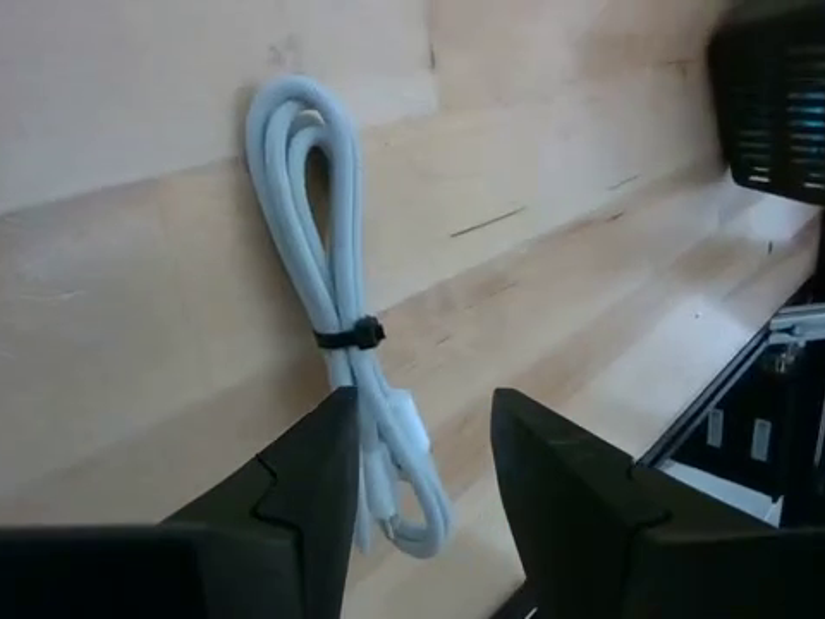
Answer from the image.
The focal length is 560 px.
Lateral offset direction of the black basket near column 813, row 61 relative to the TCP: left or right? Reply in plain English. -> The black basket near column 813, row 61 lies to the gripper's right.
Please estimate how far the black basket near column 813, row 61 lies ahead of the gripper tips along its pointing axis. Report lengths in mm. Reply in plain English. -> The remaining forward travel before the fingers are even with the black basket near column 813, row 61 is 145 mm.
